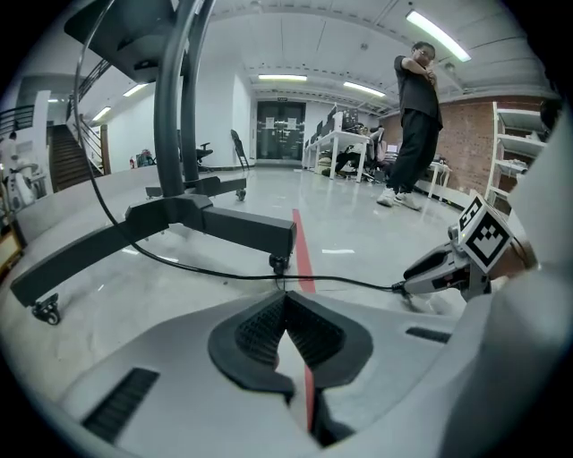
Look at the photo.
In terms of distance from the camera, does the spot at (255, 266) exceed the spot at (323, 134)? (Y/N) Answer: N.
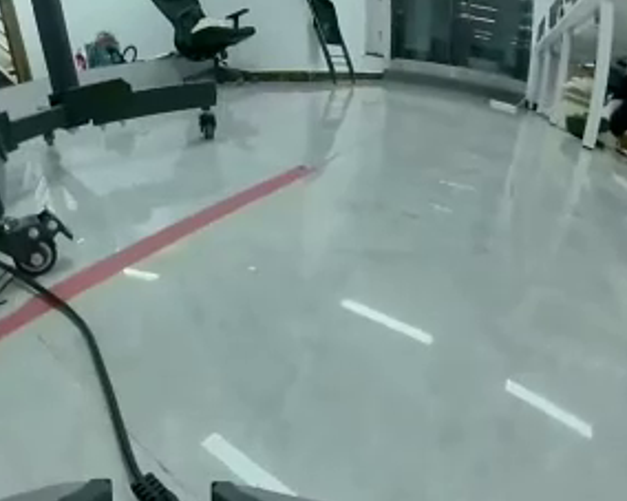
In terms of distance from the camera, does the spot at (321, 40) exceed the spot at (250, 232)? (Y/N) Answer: Y.
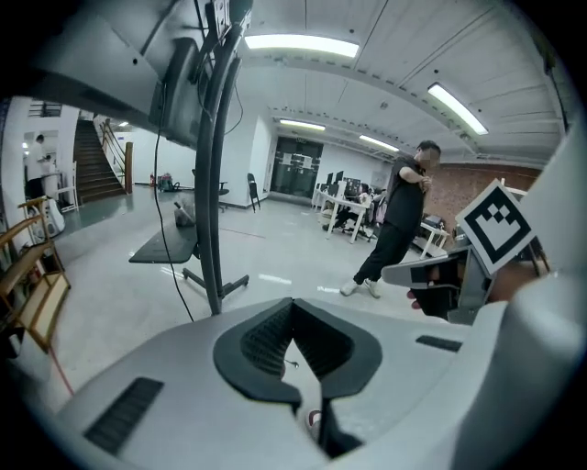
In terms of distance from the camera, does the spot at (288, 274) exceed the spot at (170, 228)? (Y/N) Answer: Y.
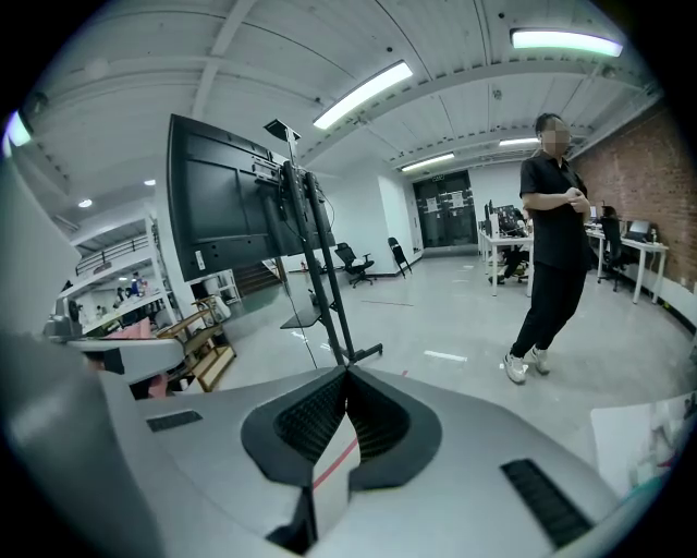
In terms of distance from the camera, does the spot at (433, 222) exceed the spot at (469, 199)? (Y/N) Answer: Y.
